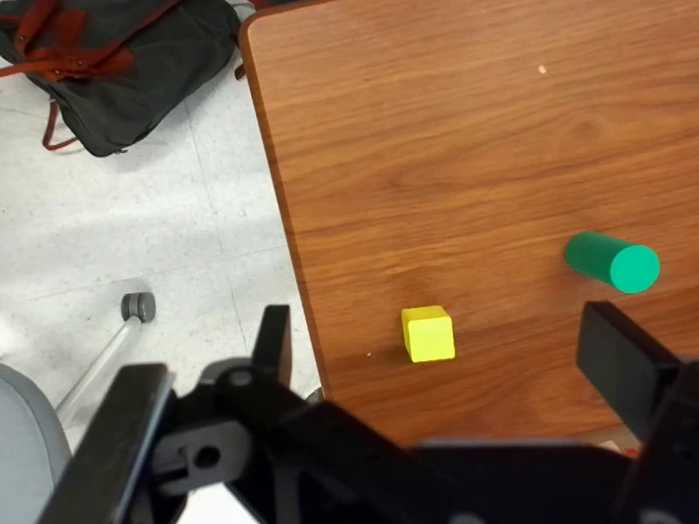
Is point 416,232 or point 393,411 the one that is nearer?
point 416,232

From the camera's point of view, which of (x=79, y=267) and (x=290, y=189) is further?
(x=79, y=267)

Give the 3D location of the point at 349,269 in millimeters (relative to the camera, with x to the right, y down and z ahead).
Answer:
(0, 6, 386)

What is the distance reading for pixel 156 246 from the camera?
3.751ft

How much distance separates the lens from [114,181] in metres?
1.11

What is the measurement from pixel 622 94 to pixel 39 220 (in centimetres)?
112.5

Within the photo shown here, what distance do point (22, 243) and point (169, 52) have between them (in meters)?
0.53

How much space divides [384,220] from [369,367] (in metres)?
0.11

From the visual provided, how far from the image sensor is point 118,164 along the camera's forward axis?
1.10 meters

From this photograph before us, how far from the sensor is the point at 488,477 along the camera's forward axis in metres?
0.09

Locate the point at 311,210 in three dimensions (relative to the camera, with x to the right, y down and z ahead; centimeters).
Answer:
(-2.7, -3.6, 37.7)

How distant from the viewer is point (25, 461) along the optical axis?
71.9 cm

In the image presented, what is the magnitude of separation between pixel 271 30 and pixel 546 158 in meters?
0.21

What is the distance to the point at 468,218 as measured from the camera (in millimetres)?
382

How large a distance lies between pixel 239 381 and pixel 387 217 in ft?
0.91

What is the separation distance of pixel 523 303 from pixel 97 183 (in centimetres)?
98.6

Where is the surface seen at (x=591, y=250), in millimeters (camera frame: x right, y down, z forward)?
(161, -8, 356)

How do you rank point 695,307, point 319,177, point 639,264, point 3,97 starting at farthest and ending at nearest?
point 3,97 > point 695,307 > point 319,177 > point 639,264

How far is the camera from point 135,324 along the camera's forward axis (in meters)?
1.10

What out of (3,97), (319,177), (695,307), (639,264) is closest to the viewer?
(639,264)

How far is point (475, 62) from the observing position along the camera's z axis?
0.36 metres

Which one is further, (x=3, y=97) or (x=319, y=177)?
(x=3, y=97)

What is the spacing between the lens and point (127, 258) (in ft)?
3.76
